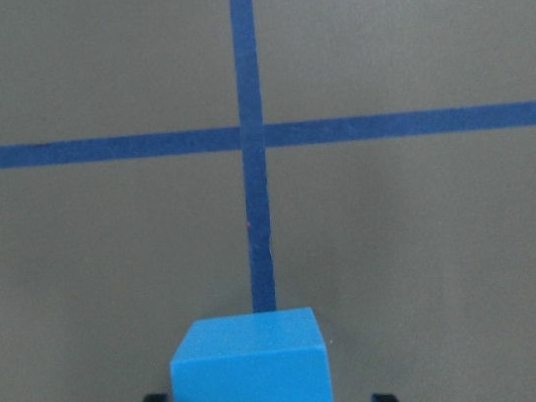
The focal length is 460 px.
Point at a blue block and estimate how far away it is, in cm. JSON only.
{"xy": [260, 356], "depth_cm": 13.5}
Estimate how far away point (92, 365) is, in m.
0.199
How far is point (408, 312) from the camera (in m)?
0.190
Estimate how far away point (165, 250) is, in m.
0.199
